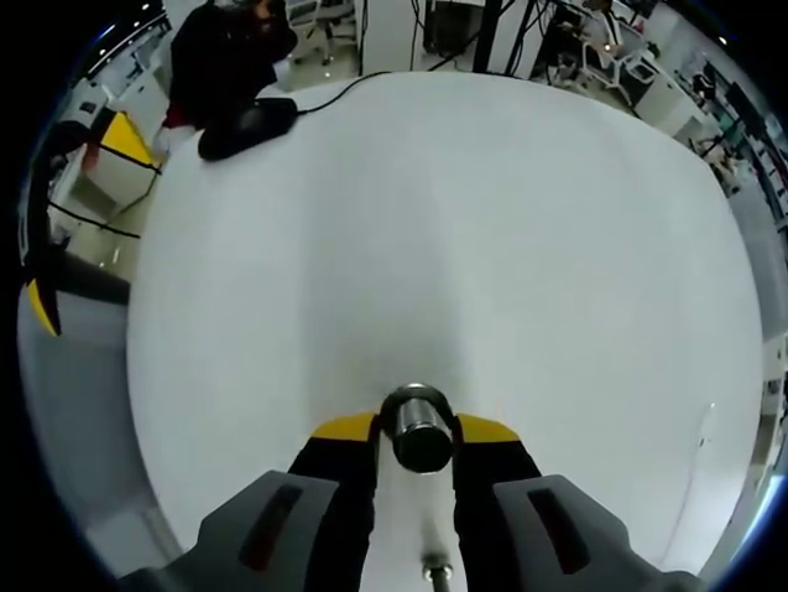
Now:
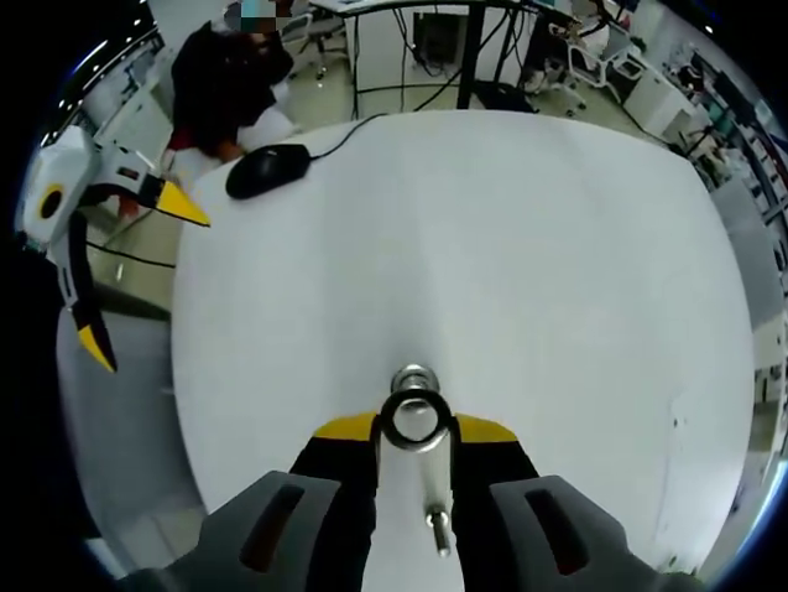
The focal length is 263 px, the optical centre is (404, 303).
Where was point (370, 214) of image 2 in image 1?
[365, 172]
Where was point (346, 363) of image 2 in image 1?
[321, 367]
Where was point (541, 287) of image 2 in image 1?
[580, 277]
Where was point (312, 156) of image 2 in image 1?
[300, 110]
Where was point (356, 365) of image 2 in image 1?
[334, 372]
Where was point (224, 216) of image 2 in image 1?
[196, 180]
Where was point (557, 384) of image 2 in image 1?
[595, 402]
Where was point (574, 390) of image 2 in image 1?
[613, 409]
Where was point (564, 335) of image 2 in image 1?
[606, 339]
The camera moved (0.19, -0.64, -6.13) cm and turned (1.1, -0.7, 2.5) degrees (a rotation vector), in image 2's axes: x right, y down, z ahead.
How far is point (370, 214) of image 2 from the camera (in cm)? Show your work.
In image 1: (365, 172)
Lens distortion: too large to triangulate
Depth by eye ≈ 23.5 cm
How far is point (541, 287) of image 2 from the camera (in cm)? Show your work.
In image 1: (580, 277)
Lens distortion: too large to triangulate
Depth by eye ≈ 21.5 cm
